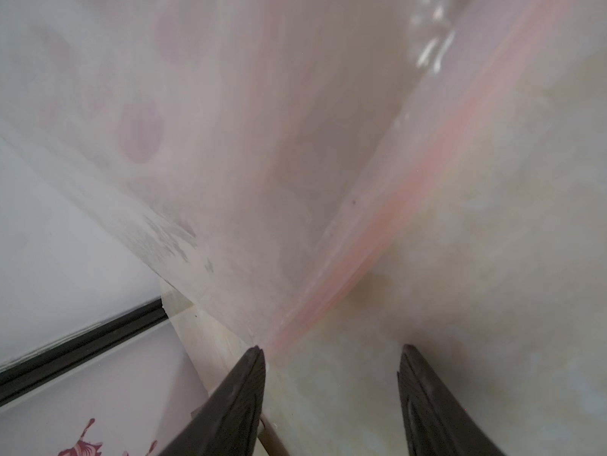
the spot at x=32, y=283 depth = 355 millimeters
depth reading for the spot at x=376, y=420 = 116 millimeters
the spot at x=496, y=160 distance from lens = 57 millimeters
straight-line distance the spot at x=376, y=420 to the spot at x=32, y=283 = 440 millimeters
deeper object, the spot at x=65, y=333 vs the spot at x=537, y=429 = the spot at x=65, y=333
